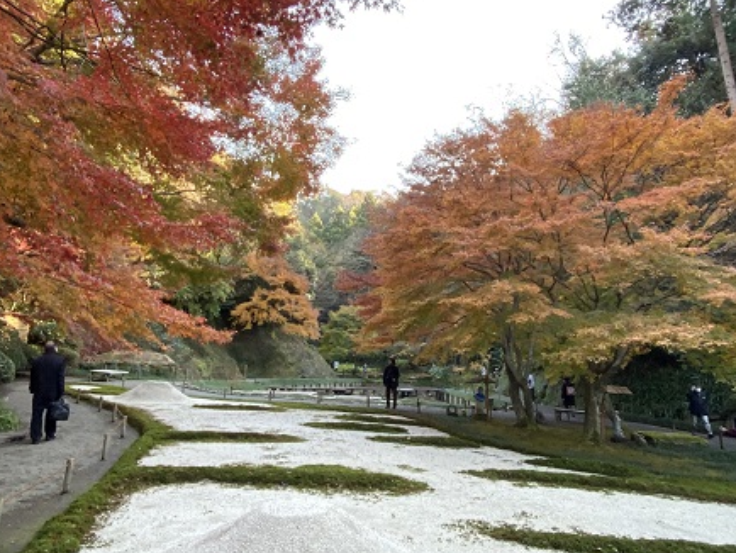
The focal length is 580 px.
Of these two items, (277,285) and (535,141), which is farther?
(277,285)

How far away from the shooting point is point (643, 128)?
31.2 feet

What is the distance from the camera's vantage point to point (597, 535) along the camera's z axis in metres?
5.59

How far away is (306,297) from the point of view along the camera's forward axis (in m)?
21.7

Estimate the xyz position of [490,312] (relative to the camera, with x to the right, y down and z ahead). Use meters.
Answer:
(2.18, 0.63, 10.43)

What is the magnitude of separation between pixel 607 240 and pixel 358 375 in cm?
1969

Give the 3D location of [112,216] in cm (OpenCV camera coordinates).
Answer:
(-210, -50, 467)

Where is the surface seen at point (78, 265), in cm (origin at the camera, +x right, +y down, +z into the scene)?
(-264, -11, 520)

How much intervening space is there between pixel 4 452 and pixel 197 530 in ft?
16.0

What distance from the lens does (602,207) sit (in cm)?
967

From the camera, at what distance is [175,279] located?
7146 millimetres

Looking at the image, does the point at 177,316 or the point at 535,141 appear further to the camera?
the point at 535,141

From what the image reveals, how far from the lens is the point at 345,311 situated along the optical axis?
2866 cm

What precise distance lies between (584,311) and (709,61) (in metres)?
14.1

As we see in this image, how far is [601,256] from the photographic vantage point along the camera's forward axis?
28.9ft

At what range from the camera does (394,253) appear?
11.2 meters

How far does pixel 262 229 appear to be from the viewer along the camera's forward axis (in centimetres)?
857

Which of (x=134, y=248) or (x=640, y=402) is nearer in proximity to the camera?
(x=134, y=248)

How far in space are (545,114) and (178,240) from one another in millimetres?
17118

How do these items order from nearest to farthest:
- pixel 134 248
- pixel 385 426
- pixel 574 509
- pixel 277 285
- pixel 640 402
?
pixel 574 509
pixel 134 248
pixel 385 426
pixel 640 402
pixel 277 285

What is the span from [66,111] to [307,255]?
1090 inches

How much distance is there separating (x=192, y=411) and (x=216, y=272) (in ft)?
25.3

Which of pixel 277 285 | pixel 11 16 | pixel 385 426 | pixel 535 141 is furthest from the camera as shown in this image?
pixel 277 285
